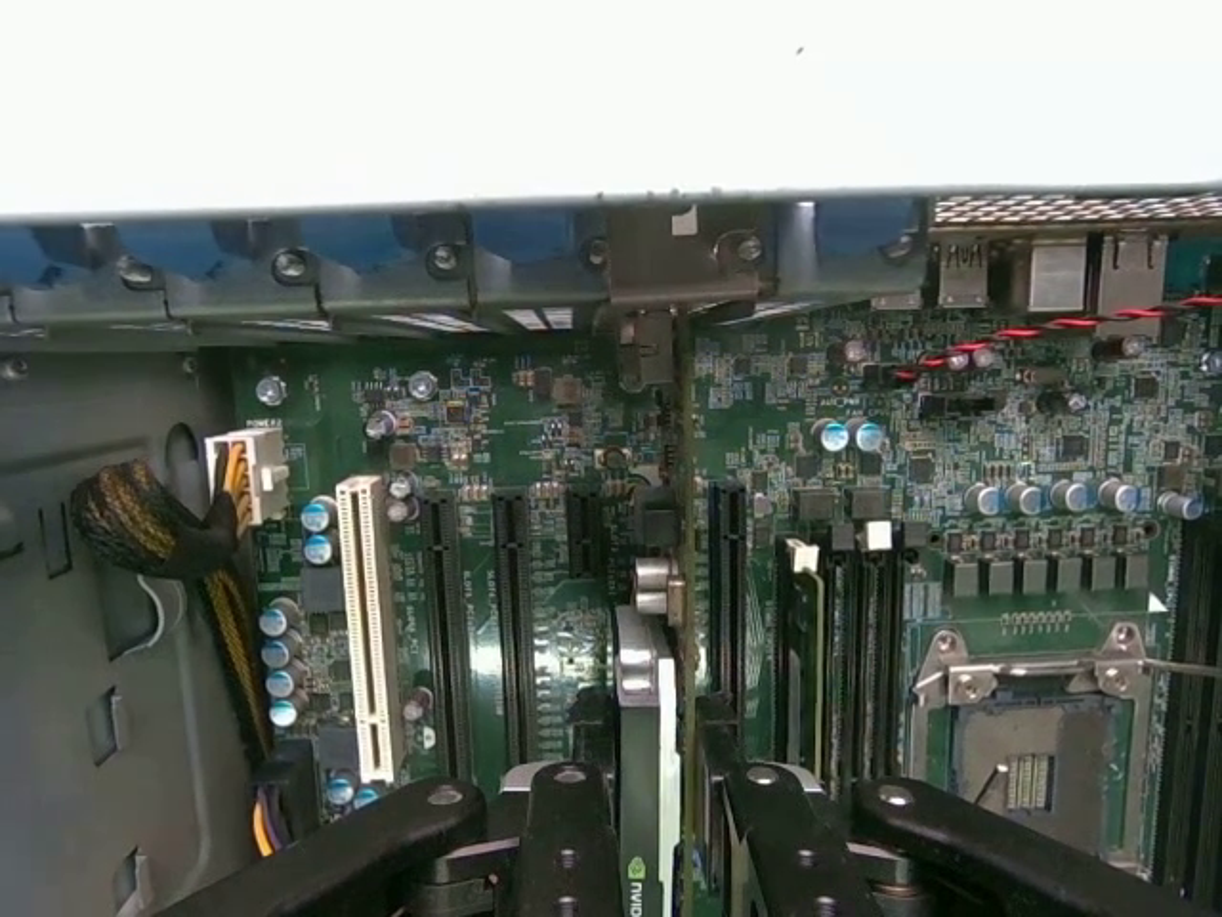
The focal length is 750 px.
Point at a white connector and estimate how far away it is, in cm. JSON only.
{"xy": [264, 440], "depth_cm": 19.6}
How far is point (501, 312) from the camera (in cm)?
11.2
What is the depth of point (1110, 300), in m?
0.18
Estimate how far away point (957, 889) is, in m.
0.09
